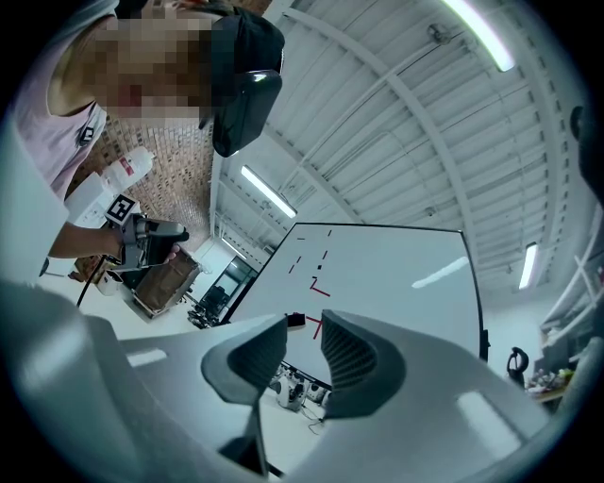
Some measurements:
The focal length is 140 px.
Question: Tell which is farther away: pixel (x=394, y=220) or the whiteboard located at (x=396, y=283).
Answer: pixel (x=394, y=220)

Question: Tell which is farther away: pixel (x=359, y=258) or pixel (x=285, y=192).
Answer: pixel (x=285, y=192)

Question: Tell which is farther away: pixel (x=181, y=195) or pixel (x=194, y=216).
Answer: pixel (x=194, y=216)

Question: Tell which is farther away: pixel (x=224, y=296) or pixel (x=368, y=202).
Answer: pixel (x=224, y=296)

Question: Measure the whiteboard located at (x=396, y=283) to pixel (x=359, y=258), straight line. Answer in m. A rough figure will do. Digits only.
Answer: 0.2

